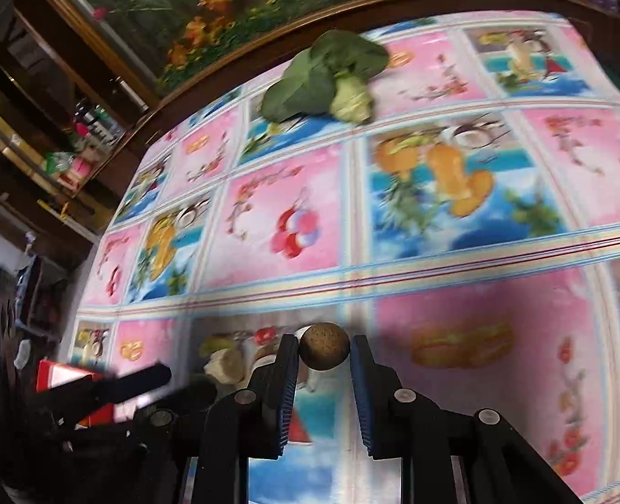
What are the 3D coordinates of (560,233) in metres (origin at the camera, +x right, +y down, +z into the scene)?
(0.145, -0.014, 0.116)

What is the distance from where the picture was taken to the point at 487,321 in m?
0.118

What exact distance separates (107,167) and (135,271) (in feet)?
4.548

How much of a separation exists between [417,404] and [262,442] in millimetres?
43

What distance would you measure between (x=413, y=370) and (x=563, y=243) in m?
0.115

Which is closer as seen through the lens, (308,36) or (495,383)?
(495,383)

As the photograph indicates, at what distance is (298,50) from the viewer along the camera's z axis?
2.902 feet

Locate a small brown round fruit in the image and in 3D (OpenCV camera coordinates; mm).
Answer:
(324, 347), at (6, 42, 118)

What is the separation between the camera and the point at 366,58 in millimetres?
223

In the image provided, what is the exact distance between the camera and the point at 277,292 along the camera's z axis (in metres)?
0.185

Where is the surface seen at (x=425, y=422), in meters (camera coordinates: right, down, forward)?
(0.029, 0.043, 0.057)

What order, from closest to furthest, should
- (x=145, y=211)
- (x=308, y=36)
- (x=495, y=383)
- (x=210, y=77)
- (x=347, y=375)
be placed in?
1. (x=495, y=383)
2. (x=347, y=375)
3. (x=145, y=211)
4. (x=308, y=36)
5. (x=210, y=77)

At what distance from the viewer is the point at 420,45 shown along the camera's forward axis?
0.791ft

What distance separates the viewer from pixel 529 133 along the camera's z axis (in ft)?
0.511

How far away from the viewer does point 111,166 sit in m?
1.218

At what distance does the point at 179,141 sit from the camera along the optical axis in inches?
16.46

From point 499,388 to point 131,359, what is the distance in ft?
0.997

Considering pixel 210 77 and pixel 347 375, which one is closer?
pixel 347 375
